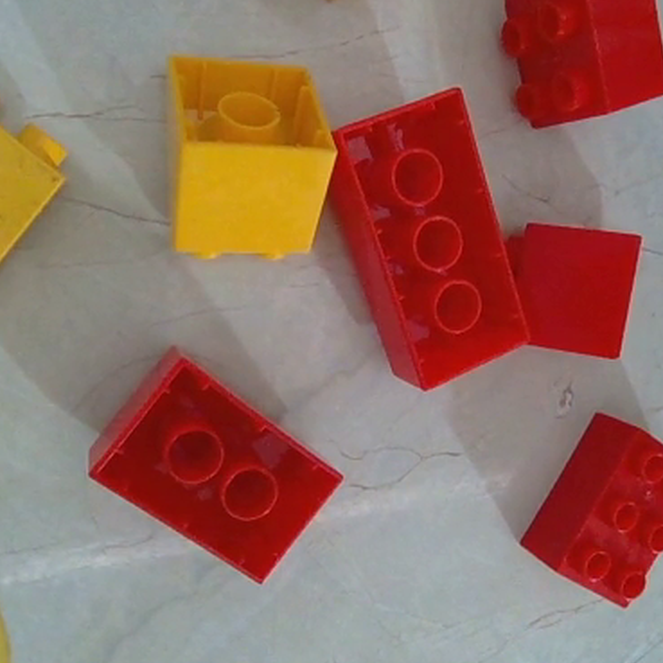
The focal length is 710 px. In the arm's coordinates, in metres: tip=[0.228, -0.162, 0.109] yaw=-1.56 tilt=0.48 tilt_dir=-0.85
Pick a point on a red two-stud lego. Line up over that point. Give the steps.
Red two-stud lego: at (216, 462)
Spot straight below the gripper: (240, 474)
Gap right in the picture ≈ -0.006 m
Gap up in the picture ≈ 0.003 m
Picture right, in the arm's axes = (cos(yaw), sin(yaw)) = (cos(-1.56), sin(-1.56)) = (0.011, -1.000)
Picture up, in the arm's axes = (-sin(yaw), cos(yaw)) = (1.000, 0.011)
Move = gap right × picture right + gap up × picture up = -0.006 × (0.011, -1.000) + 0.003 × (1.000, 0.011) = (0.003, 0.006) m
Goal = tip + move = (0.228, -0.162) + (0.003, 0.006) = (0.231, -0.156) m
Distance to move = √(0.003² + 0.006²) = 0.007 m
Lined up before moving (within 0.02 m)? 0.007 < 0.02, so yes
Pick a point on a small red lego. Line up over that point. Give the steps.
Small red lego: at (613, 507)
Spot straight below the gripper: (240, 474)
Gap right in the picture ≈ 0.105 m
Gap up in the picture ≈ -0.022 m
Picture right, in the arm's axes = (cos(yaw), sin(yaw)) = (cos(-1.56), sin(-1.56)) = (0.011, -1.000)
Picture up, in the arm's axes = (-sin(yaw), cos(yaw)) = (1.000, 0.011)
Move = gap right × picture right + gap up × picture up = 0.105 × (0.011, -1.000) + (-0.022) × (1.000, 0.011) = (-0.021, -0.105) m
Goal = tip + move = (0.228, -0.162) + (-0.021, -0.105) = (0.207, -0.267) m
Distance to move = √((-0.021)² + (-0.105)²) = 0.107 m
Lined up before moving (within 0.02 m)? 0.107 ≥ 0.02, so no
